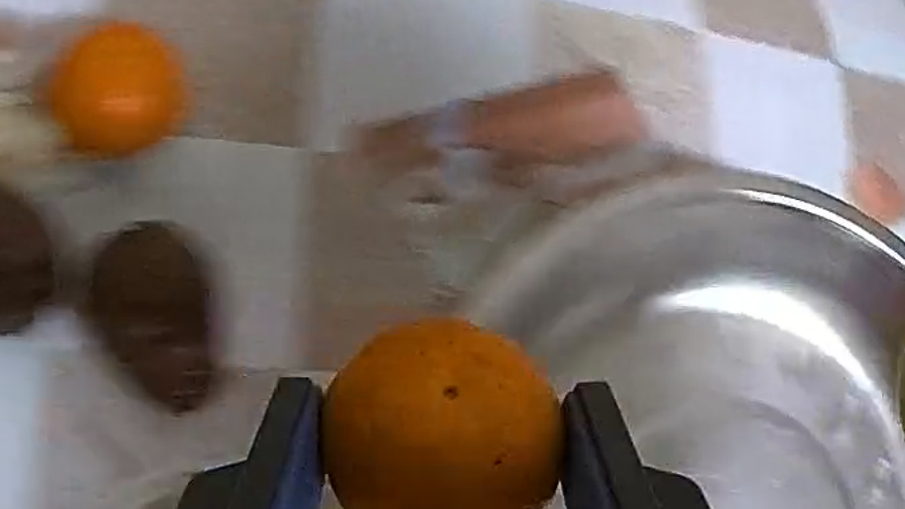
> Seen from the camera, does reaching the orange located at x=437, y=423 from its left put the hand between the dark brown fruit located at x=147, y=308 and the orange located at x=437, y=423?
(A) yes (B) no
A
> Left or right: which direction should I push the dark brown fruit located at x=147, y=308 to close its gap with the photo's centre line?
(A) left (B) right
B
